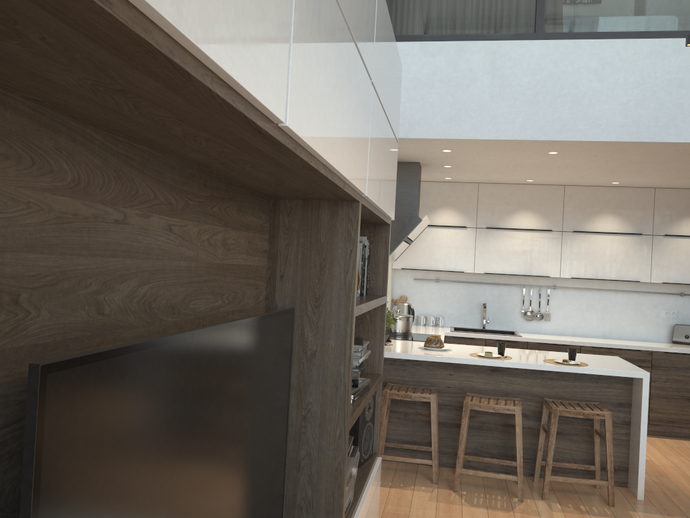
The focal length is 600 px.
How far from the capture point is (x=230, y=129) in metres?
1.02

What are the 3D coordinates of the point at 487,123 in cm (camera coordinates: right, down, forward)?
(101, -96, 424)

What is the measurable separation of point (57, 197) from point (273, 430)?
41.3 inches

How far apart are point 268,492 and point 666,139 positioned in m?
3.61

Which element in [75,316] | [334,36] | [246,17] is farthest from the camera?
[334,36]

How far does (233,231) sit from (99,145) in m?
0.69

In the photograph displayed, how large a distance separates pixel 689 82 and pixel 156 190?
3976mm

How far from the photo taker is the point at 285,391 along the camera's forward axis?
1.89m

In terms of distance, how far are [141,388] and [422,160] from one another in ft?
14.5

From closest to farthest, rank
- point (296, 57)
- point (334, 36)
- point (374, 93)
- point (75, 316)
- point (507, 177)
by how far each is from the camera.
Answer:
point (75, 316) → point (296, 57) → point (334, 36) → point (374, 93) → point (507, 177)

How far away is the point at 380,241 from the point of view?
3026mm

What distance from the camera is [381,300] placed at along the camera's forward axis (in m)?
2.81

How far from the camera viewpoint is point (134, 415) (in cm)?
98

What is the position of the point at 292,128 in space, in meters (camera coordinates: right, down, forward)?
(-0.10, -0.24, 1.11)

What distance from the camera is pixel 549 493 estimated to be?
4.05 metres

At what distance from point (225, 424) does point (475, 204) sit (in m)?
5.25

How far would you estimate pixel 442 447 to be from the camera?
14.7 ft

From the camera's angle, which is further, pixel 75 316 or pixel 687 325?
pixel 687 325

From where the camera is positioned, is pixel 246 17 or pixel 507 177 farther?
pixel 507 177

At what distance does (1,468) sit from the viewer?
881mm

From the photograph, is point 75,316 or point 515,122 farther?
point 515,122

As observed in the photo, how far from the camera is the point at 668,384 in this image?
5671 millimetres

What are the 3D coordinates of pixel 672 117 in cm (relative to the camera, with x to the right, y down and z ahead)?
(220, -95, 403)
